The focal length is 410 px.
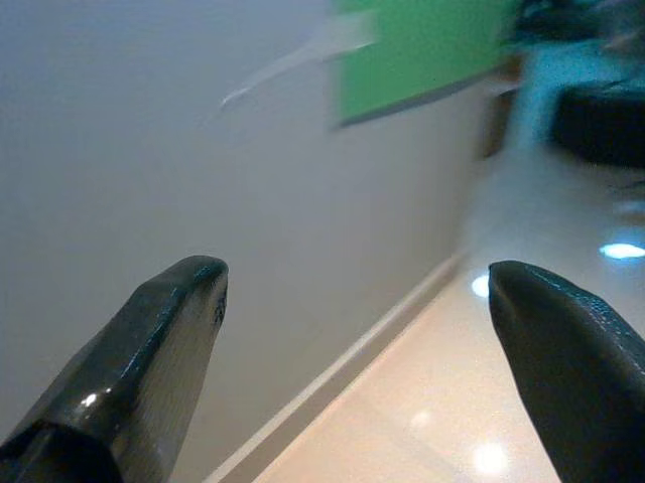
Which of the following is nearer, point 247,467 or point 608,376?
point 608,376

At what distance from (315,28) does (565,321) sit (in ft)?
1.803

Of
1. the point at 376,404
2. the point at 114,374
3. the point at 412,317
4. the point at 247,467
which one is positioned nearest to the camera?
the point at 114,374

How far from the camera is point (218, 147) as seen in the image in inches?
19.47

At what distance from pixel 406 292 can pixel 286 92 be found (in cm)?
66.8

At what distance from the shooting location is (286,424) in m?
0.831

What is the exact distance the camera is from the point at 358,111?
657 millimetres

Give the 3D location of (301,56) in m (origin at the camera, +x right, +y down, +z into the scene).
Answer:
(-0.034, -0.249, 0.532)

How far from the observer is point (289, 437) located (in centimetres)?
85.0

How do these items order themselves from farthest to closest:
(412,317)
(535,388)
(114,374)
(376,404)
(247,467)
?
(412,317), (376,404), (247,467), (535,388), (114,374)

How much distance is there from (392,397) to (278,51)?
2.483 ft

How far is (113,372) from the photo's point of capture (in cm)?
5.9

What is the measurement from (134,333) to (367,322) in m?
0.926

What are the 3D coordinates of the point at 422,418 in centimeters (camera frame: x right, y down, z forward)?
(20.7, 37.5, 89.2)

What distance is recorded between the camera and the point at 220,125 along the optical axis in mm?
485

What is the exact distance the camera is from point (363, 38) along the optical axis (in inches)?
23.63

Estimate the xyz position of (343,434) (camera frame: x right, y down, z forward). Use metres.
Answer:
(0.033, 0.401, 0.872)

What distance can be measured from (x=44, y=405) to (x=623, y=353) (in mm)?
85

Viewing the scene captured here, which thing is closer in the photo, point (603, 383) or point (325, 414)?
point (603, 383)

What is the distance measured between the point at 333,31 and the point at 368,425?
2.501 ft

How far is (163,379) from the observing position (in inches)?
2.62

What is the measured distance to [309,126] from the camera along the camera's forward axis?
0.591 m
